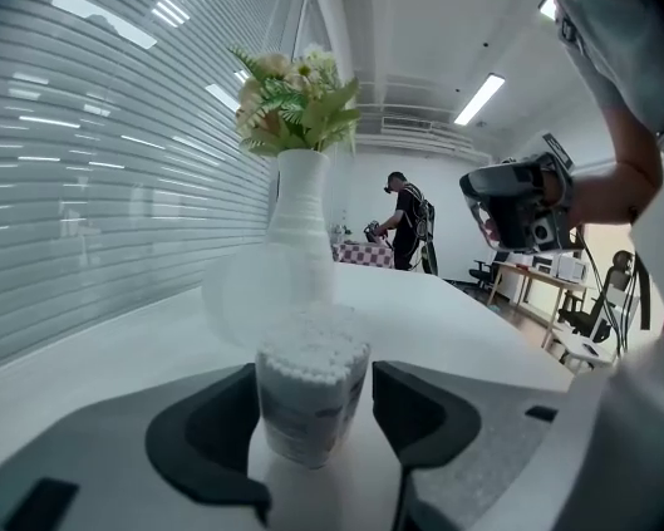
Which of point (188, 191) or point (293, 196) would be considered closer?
point (293, 196)

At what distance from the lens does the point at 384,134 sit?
3.16m

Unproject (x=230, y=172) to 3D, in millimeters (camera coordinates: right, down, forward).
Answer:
(-241, -229, 399)

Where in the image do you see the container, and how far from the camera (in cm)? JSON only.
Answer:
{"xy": [313, 389], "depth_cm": 5.6}

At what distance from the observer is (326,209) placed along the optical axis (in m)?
1.52

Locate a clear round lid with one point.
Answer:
(246, 294)

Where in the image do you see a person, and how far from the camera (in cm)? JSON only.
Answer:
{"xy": [406, 219], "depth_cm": 198.7}

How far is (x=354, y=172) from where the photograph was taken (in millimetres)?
3730

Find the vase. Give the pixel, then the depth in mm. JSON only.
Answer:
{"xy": [300, 214], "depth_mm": 191}

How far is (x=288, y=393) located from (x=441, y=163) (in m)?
4.73

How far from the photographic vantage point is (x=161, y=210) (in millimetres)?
240

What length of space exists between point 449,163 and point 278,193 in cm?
439.4

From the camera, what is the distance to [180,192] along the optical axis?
273mm

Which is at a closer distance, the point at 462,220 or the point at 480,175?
the point at 480,175

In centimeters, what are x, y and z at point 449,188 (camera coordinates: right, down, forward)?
(248.8, -162.4, 357.0)

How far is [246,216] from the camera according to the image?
49.3 cm

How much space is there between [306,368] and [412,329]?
0.764ft

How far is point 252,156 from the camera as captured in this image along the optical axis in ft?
1.56

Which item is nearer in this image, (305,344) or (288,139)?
(305,344)

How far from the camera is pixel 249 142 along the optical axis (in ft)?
0.62

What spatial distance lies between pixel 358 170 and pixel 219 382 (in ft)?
13.86
